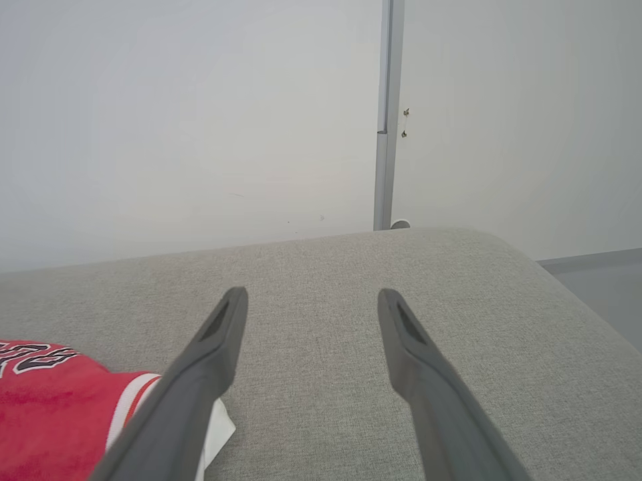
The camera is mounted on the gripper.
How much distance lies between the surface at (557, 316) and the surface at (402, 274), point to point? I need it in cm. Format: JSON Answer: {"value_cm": 15.0}
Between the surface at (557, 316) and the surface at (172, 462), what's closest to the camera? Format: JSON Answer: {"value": "surface at (172, 462)"}
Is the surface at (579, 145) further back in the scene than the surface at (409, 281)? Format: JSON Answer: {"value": true}
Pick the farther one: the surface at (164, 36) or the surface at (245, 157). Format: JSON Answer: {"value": "surface at (245, 157)"}
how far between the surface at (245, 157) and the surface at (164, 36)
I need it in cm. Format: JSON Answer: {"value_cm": 19.8}
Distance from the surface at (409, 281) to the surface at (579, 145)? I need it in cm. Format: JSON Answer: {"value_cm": 63.4}
